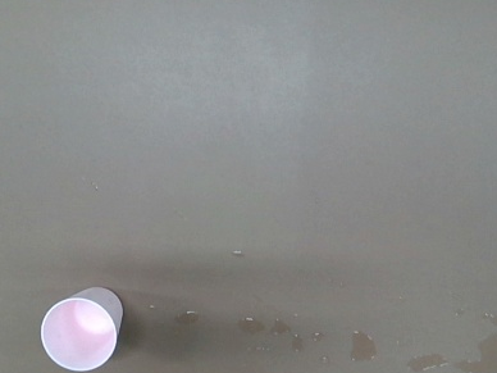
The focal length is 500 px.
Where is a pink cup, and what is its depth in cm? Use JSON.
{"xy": [81, 333], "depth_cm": 56.1}
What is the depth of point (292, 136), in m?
0.56
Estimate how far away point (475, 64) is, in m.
0.55
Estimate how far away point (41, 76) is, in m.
0.55
